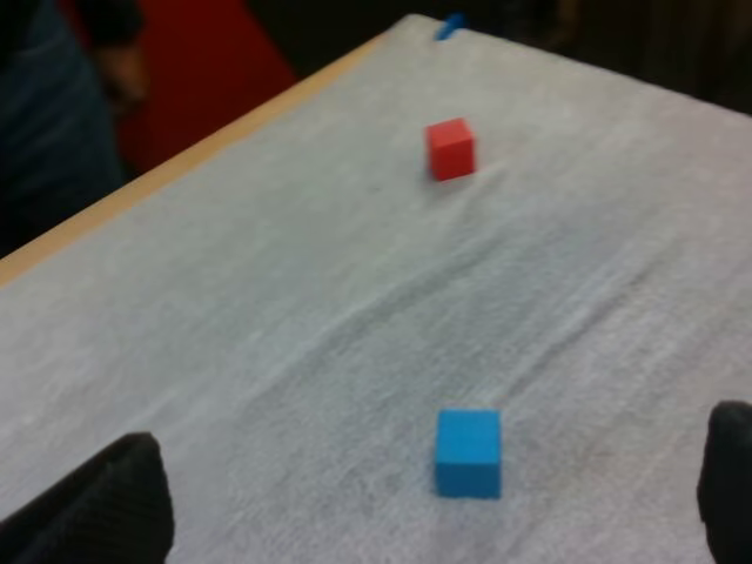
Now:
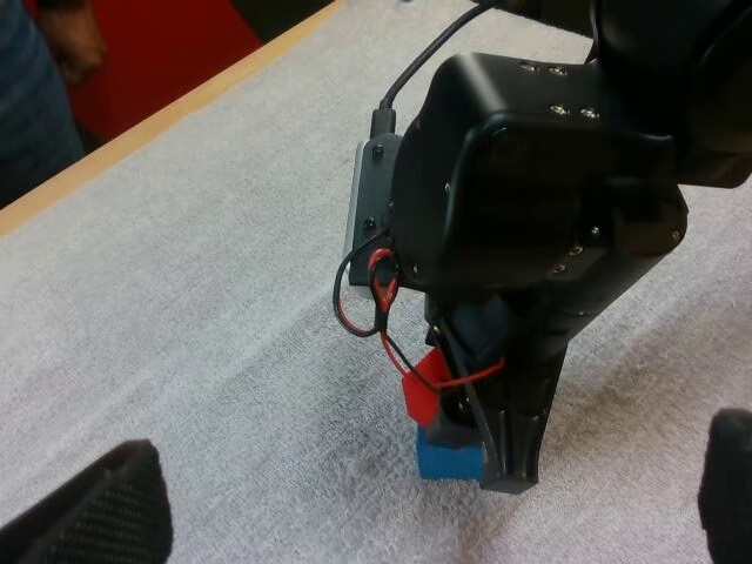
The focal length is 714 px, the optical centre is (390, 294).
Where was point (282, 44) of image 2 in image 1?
[317, 80]
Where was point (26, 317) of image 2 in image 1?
[64, 336]
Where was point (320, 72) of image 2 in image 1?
[352, 106]
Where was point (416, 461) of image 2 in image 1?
[434, 480]
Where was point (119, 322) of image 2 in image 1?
[151, 341]
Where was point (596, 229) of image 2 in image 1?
moved
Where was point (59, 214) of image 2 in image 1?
[99, 239]
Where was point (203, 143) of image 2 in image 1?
[238, 173]
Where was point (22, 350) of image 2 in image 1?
[59, 367]
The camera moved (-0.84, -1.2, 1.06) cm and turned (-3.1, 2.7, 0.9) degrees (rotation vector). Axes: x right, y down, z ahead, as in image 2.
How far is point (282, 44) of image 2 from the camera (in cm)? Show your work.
Same point in image 1: (317, 80)
Lens distortion: small
With the camera's turn undone = (317, 80) rotated by (3.1, -2.7, -0.9) degrees = (277, 37)
Shift in y = 37 - 44 = -7 px, too small to triangulate
Depth by eye ≈ 83.2 cm
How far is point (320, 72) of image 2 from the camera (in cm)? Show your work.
Same point in image 1: (352, 106)
Lens distortion: small
With the camera's turn undone = (352, 106) rotated by (3.1, -2.7, -0.9) degrees = (314, 64)
Shift in y = 64 - 72 = -8 px, too small to triangulate
Depth by eye ≈ 78.0 cm
